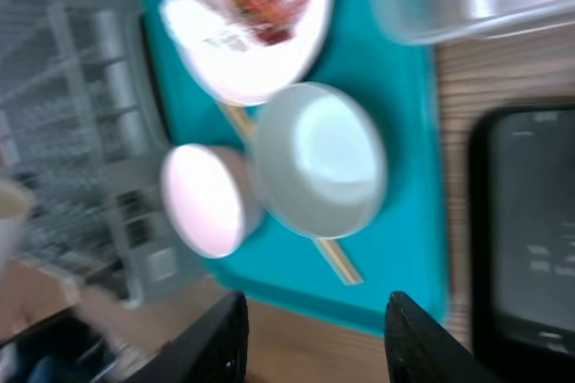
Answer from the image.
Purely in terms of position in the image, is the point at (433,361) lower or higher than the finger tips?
The point at (433,361) is lower in the image.
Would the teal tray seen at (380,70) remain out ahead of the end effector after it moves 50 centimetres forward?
no
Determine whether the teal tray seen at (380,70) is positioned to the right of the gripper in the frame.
yes
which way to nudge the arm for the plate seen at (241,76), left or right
Looks like left.
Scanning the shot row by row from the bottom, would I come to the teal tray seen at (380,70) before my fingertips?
No.
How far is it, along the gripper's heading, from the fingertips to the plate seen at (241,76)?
Estimated 286 millimetres.
